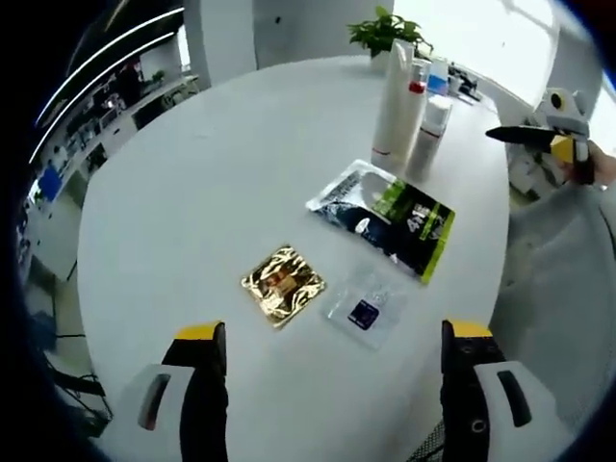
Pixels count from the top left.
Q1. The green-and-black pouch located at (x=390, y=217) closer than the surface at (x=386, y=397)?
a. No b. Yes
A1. a.

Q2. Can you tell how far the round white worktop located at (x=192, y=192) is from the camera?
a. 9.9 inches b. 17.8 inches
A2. a.

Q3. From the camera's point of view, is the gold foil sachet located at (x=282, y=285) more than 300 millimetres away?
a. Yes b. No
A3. b.

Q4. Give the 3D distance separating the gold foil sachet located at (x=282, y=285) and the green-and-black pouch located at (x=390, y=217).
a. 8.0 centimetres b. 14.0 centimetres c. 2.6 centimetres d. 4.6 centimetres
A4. b.

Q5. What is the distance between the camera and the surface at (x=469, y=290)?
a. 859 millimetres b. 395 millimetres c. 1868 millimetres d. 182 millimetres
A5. d.

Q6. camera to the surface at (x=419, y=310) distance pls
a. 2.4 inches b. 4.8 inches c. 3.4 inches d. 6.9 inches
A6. d.

